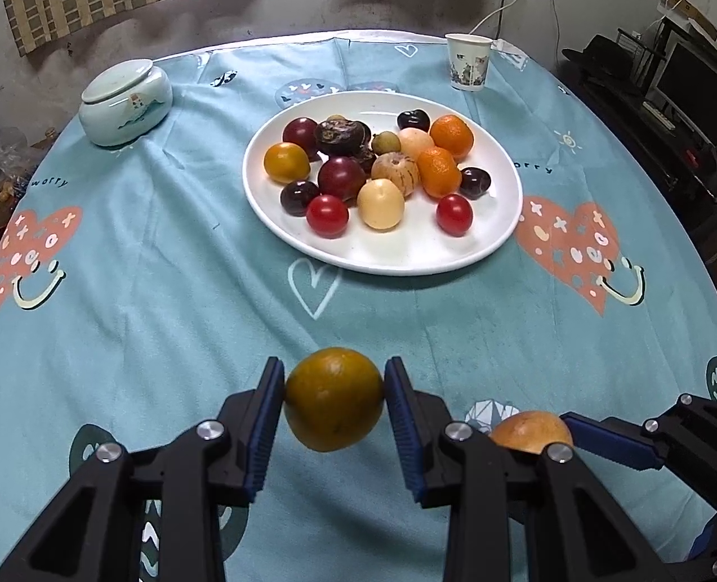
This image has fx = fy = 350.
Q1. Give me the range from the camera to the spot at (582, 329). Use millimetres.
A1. About 252 mm.

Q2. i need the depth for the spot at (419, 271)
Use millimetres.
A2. About 228 mm.

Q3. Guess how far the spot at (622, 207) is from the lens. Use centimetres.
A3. About 32.8 cm.

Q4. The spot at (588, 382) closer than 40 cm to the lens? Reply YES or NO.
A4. YES.

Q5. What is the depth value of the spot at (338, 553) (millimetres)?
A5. About 163 mm.

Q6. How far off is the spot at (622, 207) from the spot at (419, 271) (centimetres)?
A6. About 31.8 cm.

